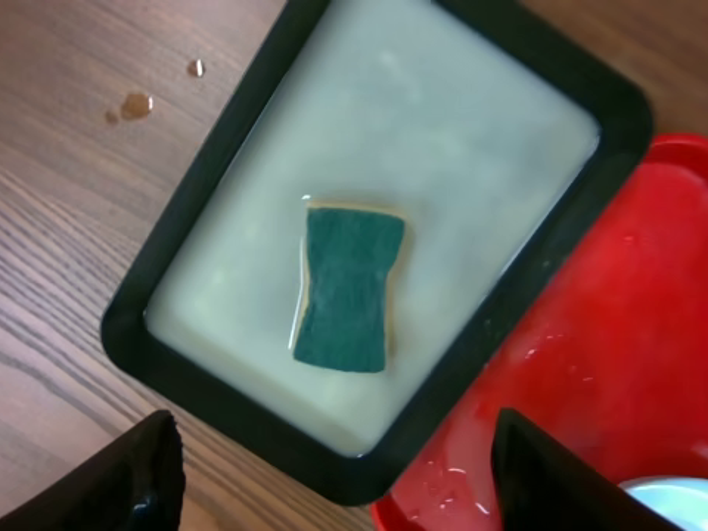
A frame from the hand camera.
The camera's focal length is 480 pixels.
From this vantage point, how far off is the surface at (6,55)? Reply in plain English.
About 271 mm.
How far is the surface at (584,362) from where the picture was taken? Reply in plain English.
The surface at (584,362) sits about 294 mm away.
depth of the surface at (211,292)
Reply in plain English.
Close to 288 mm.
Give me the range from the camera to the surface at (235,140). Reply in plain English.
Roughly 264 mm.
